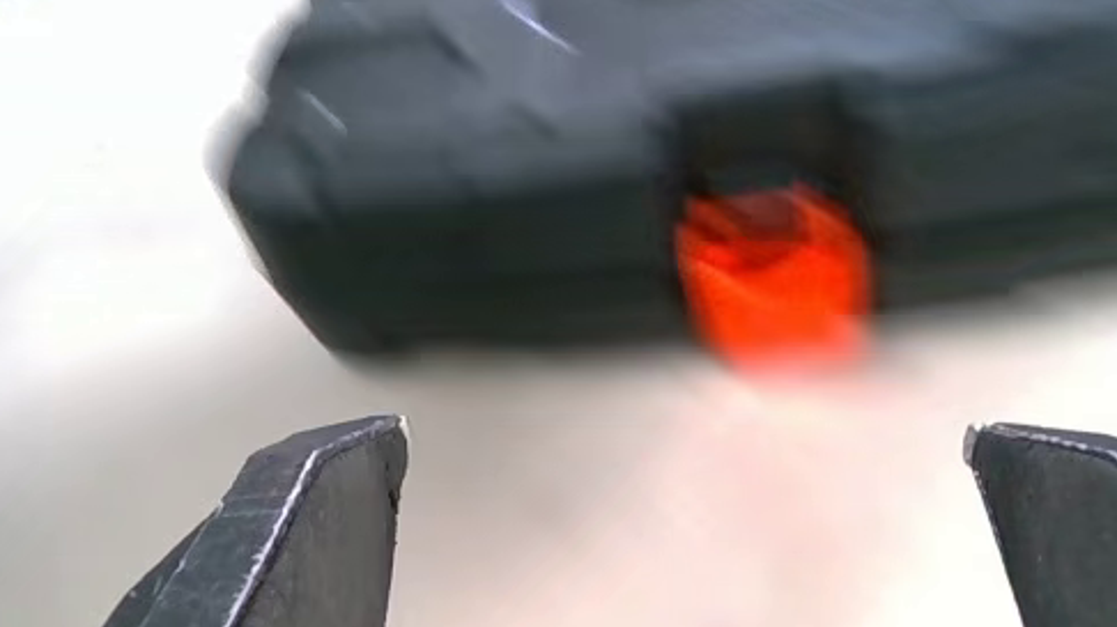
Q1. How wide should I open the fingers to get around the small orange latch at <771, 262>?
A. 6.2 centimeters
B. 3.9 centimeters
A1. B. 3.9 centimeters

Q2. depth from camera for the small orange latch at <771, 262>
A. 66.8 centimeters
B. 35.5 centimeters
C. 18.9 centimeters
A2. C. 18.9 centimeters

